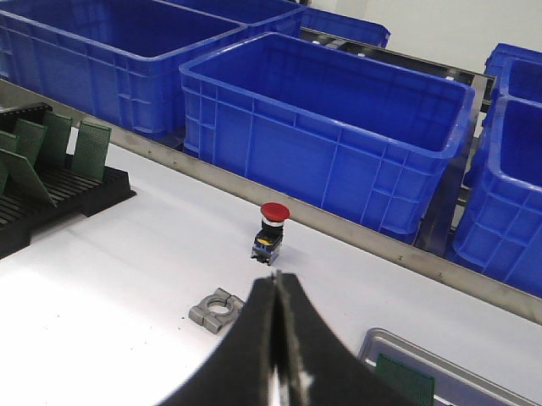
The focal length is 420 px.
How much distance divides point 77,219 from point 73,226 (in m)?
0.016

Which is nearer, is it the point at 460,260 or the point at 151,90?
the point at 460,260

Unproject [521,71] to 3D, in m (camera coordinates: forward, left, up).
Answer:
(0.982, -0.590, 0.285)

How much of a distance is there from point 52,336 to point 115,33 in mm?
893

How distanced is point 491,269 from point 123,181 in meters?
0.533

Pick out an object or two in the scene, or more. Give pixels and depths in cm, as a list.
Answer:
- tray [383,345]: 46.4 cm

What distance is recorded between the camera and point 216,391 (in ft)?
0.213

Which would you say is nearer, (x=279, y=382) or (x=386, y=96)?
(x=279, y=382)

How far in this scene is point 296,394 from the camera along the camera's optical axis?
0.067 m

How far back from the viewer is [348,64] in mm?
836

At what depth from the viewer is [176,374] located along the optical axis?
1.272 ft

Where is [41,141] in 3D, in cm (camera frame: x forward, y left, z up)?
(58.2, 31.5, 7.1)

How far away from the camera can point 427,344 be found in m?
0.484

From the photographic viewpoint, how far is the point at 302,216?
659 mm

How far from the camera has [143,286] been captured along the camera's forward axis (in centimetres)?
47.9

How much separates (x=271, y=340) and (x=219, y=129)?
0.606m

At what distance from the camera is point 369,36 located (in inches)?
84.21

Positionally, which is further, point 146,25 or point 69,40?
point 146,25
